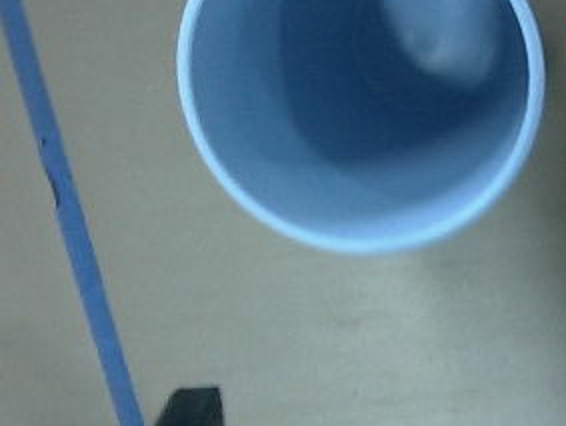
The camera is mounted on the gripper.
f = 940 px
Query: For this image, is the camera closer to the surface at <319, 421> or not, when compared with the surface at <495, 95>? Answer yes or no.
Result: No.
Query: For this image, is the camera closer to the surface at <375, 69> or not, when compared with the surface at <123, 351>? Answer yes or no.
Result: Yes.
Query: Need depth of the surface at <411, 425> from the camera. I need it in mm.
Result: 332 mm.
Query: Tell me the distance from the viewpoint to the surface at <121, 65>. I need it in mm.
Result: 327 mm.
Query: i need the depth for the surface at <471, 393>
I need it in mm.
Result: 322 mm.
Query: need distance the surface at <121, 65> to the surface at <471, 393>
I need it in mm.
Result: 164 mm.
